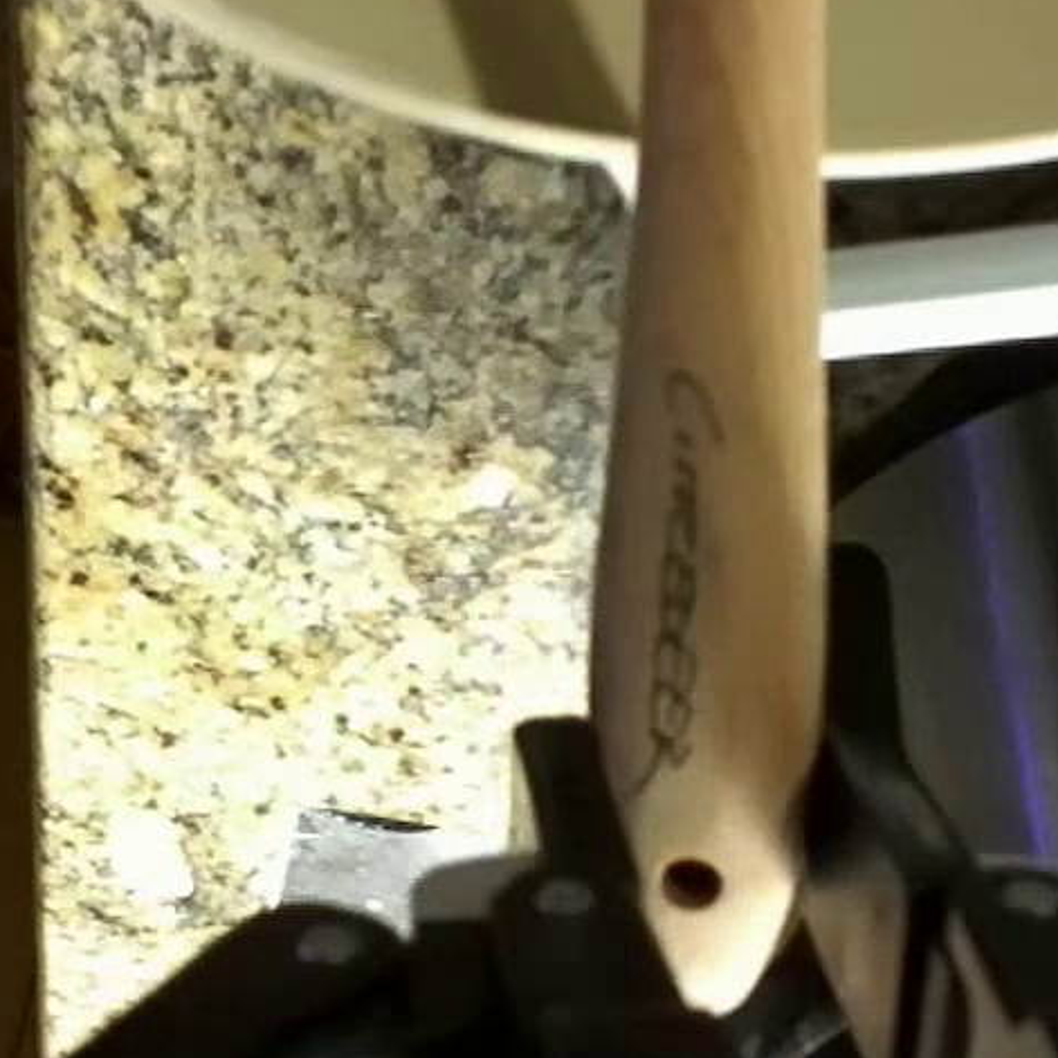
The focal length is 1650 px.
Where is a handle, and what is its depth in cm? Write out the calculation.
Pixel: (713, 524)
Edges: (612, 429), (825, 441)
Apparent span = sqrt((825 - 612)^2 + (441 - 429)^2) = 213 px
True span: about 2.1 cm
Depth = focal length * true span / apparent span = 1650 * 2.1 / 213 = 16.3 cm
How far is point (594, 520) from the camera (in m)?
0.477
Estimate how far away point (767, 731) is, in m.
0.163
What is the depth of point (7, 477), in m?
1.752
